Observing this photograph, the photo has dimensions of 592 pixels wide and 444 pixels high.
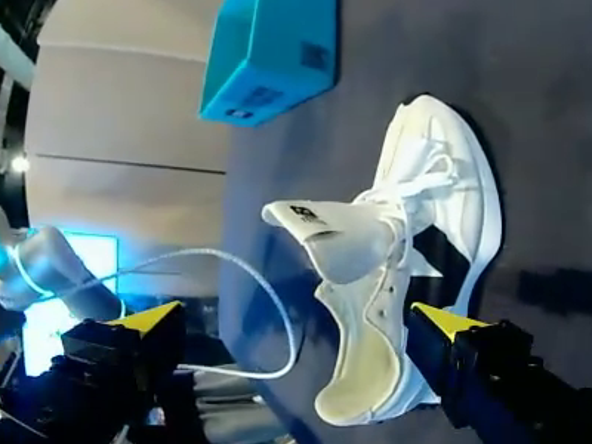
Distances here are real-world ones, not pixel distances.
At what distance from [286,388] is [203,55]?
69.96 inches

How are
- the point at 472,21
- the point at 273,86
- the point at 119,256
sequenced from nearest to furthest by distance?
the point at 472,21 < the point at 273,86 < the point at 119,256

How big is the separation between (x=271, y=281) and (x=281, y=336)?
0.113m

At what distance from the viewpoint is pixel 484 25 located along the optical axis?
0.686 ft

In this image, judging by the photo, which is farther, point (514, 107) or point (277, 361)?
point (277, 361)

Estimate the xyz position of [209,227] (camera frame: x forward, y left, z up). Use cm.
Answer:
(203.3, 57.9, -4.0)

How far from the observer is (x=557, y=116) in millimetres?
164

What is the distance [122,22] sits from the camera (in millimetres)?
1369

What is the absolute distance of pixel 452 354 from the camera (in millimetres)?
76

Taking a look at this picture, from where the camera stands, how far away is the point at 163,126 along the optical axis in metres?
1.692

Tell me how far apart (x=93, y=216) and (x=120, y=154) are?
44.4 cm

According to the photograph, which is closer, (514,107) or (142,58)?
(514,107)

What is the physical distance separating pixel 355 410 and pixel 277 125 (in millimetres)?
544

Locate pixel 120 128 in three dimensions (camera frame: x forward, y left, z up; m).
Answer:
(1.582, 1.048, 0.539)

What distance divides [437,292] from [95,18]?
211.4 cm

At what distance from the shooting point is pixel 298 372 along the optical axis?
1.659ft

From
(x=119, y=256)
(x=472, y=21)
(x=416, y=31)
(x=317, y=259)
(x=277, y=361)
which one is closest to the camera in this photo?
(x=317, y=259)

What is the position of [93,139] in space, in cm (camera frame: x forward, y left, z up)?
(153.6, 121.5, 46.6)

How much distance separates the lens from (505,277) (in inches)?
8.26

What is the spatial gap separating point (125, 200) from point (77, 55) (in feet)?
3.155

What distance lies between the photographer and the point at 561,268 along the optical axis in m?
0.165

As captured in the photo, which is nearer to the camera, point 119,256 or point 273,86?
point 273,86

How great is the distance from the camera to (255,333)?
69.3cm
